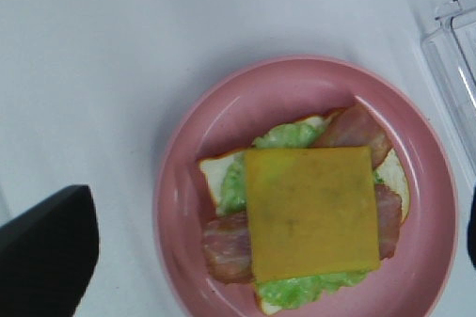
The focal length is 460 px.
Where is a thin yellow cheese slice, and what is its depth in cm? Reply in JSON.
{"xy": [310, 196], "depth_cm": 29.6}
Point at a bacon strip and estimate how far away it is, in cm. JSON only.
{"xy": [353, 128], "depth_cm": 31.8}
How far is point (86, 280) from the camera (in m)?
0.114
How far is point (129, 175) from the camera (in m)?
0.314
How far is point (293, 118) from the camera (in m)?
0.338
